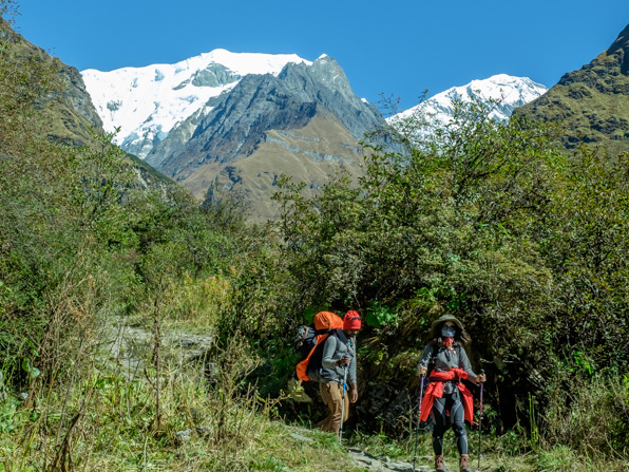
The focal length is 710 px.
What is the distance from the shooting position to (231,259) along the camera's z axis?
91.2ft

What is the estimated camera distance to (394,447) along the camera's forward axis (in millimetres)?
9838

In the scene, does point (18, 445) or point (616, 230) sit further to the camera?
point (616, 230)

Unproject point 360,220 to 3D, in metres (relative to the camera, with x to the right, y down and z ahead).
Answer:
(0.80, -0.27, 12.51)

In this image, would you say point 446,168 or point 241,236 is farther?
point 241,236

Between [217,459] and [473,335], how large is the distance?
5555 millimetres

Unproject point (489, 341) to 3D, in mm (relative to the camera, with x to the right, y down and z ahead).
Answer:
(2606, 1580, 10609)

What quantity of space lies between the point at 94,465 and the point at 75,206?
11.8 m

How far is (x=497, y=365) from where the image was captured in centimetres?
1037

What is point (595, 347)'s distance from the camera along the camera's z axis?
966 cm

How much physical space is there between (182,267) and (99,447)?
20014mm

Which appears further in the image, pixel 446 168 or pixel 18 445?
pixel 446 168

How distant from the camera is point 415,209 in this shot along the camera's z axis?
11936 mm

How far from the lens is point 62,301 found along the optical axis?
4.35 metres

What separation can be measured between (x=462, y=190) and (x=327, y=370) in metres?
4.74

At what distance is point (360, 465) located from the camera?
26.7ft

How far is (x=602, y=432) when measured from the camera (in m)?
8.45

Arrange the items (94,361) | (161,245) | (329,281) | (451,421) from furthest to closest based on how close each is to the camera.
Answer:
1. (161,245)
2. (329,281)
3. (451,421)
4. (94,361)

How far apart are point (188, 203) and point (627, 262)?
102ft

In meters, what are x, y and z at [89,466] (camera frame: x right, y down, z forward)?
(-1.70, 1.74, 5.28)

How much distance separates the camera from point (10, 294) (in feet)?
33.7

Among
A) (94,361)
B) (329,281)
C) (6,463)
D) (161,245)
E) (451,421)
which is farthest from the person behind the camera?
(161,245)

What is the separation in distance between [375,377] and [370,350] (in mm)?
477
